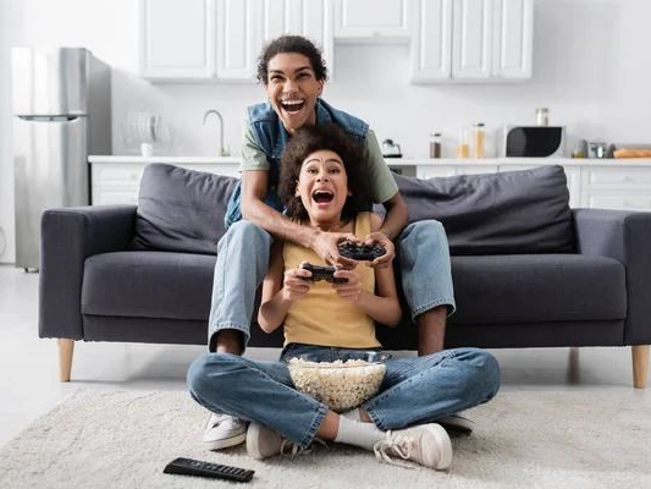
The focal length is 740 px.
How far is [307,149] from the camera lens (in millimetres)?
1976

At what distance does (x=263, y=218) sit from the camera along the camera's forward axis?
2004mm

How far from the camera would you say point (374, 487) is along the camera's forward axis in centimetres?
150

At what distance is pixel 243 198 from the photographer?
2.12 m

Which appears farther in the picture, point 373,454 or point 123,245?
point 123,245

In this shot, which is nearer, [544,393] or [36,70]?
[544,393]

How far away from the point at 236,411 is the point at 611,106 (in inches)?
186

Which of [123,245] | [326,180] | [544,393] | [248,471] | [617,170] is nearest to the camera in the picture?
[248,471]

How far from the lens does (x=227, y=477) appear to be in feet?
5.00

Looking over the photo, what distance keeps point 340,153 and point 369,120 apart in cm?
366

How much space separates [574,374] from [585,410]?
1.55 feet

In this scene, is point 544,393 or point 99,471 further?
point 544,393

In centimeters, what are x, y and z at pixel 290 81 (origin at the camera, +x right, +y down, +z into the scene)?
(-10, -46, 209)

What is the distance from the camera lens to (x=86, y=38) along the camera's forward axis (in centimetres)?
558

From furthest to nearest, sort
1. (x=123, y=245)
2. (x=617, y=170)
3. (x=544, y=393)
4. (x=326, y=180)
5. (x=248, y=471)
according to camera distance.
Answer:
(x=617, y=170), (x=123, y=245), (x=544, y=393), (x=326, y=180), (x=248, y=471)

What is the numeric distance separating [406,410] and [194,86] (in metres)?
4.38

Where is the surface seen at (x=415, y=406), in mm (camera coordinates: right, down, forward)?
(202, 362, 1651)

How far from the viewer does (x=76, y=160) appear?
5057 mm

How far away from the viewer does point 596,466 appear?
163 cm

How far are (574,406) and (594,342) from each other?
11.2 inches

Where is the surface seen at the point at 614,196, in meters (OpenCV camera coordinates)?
(1.94, -0.32, 4.94)

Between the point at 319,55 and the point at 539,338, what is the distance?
110 cm

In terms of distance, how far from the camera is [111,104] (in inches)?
221
